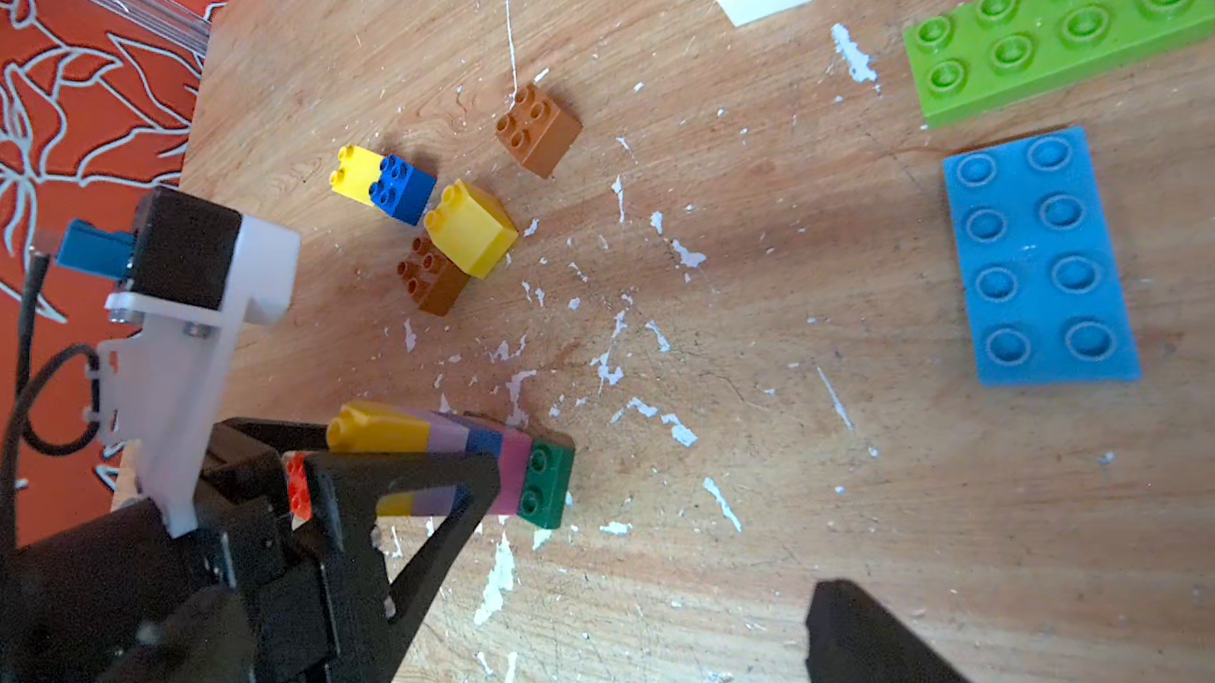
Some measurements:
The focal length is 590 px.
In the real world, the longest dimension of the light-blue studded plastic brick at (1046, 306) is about 6.4 centimeters.
